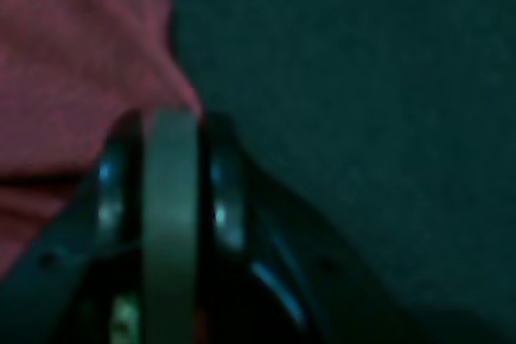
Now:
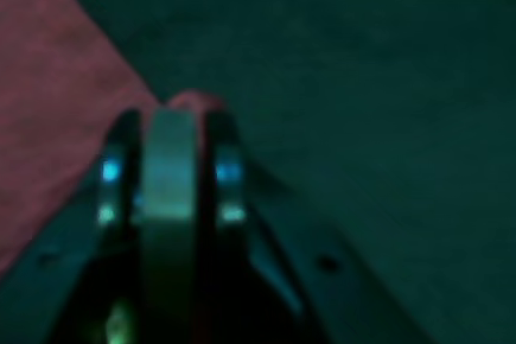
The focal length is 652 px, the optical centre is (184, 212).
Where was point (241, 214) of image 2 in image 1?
on the gripper
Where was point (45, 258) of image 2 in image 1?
on the gripper
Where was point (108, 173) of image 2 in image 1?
on the gripper
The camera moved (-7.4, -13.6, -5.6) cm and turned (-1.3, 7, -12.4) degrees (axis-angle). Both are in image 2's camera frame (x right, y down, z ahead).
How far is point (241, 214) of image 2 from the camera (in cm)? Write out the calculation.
In image 1: it moves with the camera, so can't triangulate
Estimated depth ≈ 9.1 cm
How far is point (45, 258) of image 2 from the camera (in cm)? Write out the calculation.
In image 1: it moves with the camera, so can't triangulate
Estimated depth ≈ 8.3 cm
